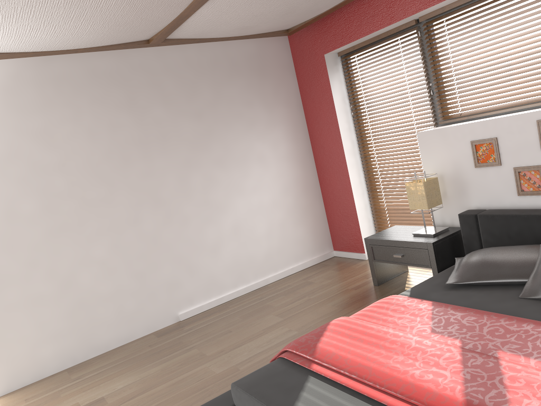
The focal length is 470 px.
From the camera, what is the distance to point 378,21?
3.95 m

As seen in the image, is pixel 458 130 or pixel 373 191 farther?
pixel 373 191

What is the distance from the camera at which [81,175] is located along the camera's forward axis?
383 cm

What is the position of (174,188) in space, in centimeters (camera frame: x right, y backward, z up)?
(-88, -425, 13)

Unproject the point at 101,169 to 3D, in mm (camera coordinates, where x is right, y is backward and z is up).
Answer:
(-1413, -3911, 280)

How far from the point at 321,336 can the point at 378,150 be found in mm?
2581

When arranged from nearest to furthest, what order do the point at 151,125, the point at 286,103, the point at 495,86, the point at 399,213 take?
the point at 495,86
the point at 151,125
the point at 399,213
the point at 286,103

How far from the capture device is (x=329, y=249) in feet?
17.1

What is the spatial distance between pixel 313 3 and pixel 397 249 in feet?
6.58

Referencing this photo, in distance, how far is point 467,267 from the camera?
277 cm

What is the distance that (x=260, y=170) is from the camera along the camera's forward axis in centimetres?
475

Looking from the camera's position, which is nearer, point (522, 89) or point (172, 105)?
point (522, 89)

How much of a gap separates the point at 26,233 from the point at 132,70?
5.29ft

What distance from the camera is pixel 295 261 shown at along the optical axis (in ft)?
16.3

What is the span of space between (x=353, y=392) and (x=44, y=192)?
288cm

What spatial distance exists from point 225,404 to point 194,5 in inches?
95.1

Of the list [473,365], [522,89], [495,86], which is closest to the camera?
[473,365]

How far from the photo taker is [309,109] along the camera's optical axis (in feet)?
16.3

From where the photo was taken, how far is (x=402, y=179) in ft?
14.5

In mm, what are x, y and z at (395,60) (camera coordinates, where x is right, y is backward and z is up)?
(1120, -4199, 1281)

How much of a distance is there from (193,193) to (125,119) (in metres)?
0.89

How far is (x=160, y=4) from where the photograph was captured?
113 inches

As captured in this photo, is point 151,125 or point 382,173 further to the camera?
point 382,173
